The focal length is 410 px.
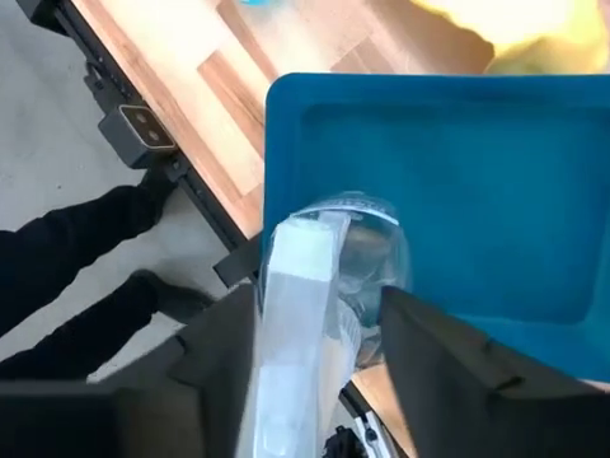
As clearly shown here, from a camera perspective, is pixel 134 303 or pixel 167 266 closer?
pixel 134 303

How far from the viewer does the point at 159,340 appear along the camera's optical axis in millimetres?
1243

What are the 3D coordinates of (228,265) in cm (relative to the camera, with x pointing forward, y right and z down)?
(36.7, -6.9, 3.2)

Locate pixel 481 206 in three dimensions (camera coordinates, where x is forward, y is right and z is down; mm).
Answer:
(330, 136, -17)

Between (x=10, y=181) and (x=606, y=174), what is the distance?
1621 mm

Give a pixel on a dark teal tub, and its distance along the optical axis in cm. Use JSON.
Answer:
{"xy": [458, 202], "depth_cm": 33.3}

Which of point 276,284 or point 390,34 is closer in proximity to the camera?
point 276,284

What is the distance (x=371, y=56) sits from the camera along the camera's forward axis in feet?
1.061

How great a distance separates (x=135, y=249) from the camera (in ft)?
4.028

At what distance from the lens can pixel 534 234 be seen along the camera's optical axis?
12.83 inches

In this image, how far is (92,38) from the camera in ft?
1.191

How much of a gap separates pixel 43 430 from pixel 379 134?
324mm

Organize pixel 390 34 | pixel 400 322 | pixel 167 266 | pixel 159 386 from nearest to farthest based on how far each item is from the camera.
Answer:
1. pixel 159 386
2. pixel 400 322
3. pixel 390 34
4. pixel 167 266

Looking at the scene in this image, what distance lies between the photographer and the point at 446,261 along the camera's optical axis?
1.120 ft

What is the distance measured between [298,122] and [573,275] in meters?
0.243

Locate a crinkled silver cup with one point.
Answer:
(362, 260)

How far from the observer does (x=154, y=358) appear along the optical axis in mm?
65

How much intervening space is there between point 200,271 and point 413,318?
116.6 cm

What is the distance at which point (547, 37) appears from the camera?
263 millimetres
